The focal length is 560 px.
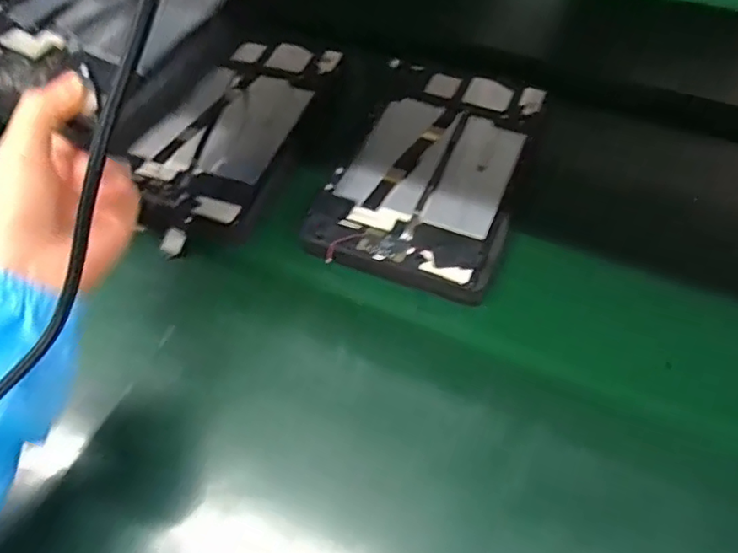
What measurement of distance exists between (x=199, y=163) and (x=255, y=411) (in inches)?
8.50

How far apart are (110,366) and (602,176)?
786 mm

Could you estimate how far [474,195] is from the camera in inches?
18.06

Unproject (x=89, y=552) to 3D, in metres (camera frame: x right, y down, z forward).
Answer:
(-0.172, 0.171, 0.353)

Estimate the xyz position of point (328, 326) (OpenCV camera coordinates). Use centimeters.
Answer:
(-3.3, 4.1, 45.8)

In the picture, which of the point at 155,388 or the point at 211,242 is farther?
the point at 211,242

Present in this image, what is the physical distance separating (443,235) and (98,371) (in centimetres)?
26.9

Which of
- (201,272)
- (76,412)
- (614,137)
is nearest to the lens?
(76,412)

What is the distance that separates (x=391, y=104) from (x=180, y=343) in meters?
0.286

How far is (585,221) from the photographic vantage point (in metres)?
0.926

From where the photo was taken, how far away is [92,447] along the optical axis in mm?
387

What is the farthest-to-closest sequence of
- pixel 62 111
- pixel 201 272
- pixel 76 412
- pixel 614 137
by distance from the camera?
pixel 614 137
pixel 201 272
pixel 76 412
pixel 62 111

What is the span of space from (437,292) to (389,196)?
3.74 inches

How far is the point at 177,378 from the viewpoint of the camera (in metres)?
0.416

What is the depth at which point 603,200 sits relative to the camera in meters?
0.908

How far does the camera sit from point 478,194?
18.07 inches

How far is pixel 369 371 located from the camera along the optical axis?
467mm

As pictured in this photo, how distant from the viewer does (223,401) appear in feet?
1.382

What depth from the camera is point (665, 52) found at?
92.7 centimetres

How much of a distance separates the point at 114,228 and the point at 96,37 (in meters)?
0.126

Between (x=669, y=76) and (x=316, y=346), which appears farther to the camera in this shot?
(x=669, y=76)

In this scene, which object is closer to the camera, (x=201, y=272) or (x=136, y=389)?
(x=136, y=389)

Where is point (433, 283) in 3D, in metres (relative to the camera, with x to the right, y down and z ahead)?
(0.049, 0.005, 0.420)
